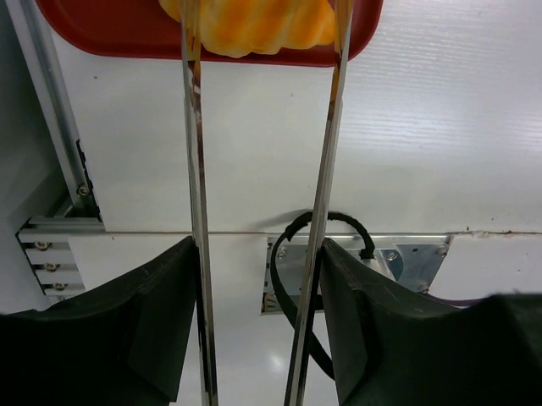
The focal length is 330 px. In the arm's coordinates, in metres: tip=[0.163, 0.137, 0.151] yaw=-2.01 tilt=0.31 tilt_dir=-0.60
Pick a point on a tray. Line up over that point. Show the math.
Tray: at (127, 29)
Going straight down, the gripper lands at: (255, 128)
Gap right in the image: about -0.085 m
Gap up in the image: about 0.076 m
Image right, in the arm's axes = (cos(yaw), sin(yaw)) = (cos(-2.01), sin(-2.01)) = (-0.425, -0.905)
Image up, in the arm's axes = (-sin(yaw), cos(yaw)) = (0.905, -0.425)
Move = gap right * image right + gap up * image up = -0.085 * (-0.425, -0.905) + 0.076 * (0.905, -0.425) = (0.105, 0.045) m
Target = tip + move = (0.163, 0.137) + (0.105, 0.045) = (0.268, 0.182) m
Distance to move = sqrt(0.105^2 + 0.045^2) = 0.114 m
Already lined up (within 0.02 m)? 0.114 >= 0.02, so no
